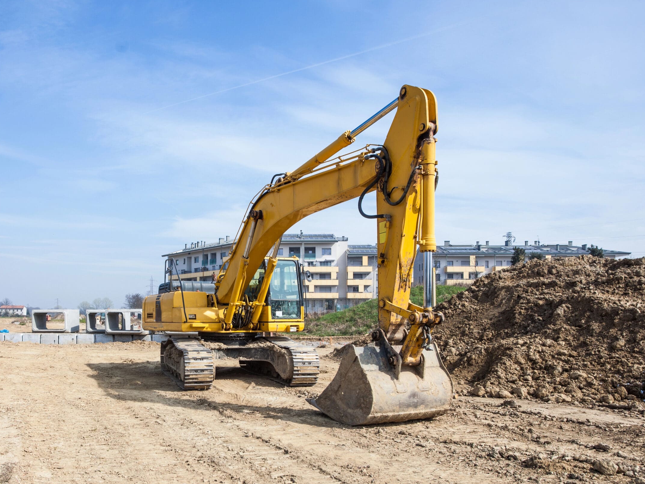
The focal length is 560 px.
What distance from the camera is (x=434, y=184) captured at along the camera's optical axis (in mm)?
6945

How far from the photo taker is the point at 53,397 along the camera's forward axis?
9628 mm

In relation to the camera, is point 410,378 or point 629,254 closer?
point 410,378

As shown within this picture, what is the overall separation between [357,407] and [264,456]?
57.2 inches

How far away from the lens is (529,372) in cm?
999

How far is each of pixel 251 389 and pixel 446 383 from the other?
4.47 meters

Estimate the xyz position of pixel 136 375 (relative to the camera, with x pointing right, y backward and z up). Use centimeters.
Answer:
(-425, -1273, -305)

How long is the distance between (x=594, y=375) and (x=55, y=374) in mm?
11282

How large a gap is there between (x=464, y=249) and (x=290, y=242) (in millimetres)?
19709

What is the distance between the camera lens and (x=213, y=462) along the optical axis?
5.60 metres

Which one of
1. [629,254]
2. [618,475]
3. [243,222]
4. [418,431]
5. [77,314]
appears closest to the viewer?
[618,475]

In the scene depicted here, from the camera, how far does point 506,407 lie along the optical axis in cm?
830

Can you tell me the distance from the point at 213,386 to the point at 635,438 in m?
7.14

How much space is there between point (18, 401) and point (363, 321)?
20.0 m

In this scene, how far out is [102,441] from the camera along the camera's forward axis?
6.52 m

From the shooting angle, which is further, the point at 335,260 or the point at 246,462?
the point at 335,260

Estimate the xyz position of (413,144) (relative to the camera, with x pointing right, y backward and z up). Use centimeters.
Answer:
(116, -707, 124)

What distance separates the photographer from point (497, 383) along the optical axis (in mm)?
9857

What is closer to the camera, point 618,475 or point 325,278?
point 618,475

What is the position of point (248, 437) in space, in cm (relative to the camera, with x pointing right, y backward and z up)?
(-89, -666, -233)

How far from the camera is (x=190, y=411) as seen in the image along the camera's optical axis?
8368 millimetres

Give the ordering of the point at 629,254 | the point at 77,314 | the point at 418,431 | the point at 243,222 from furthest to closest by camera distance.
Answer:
the point at 629,254 > the point at 77,314 > the point at 243,222 > the point at 418,431

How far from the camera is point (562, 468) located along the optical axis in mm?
5180
